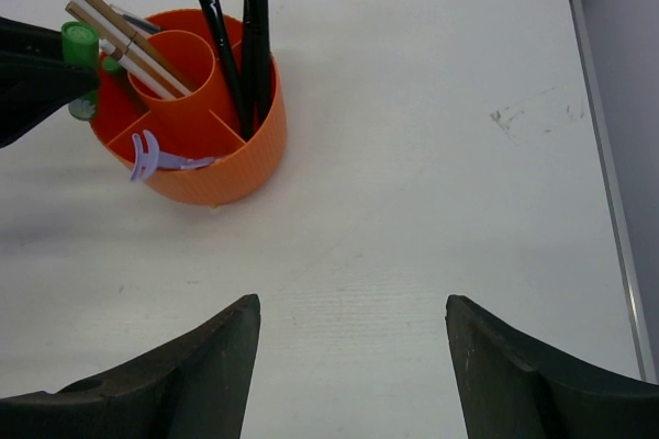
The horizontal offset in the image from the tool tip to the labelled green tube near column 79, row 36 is 166 mm to the left.
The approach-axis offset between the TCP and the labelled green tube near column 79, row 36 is 186 mm.
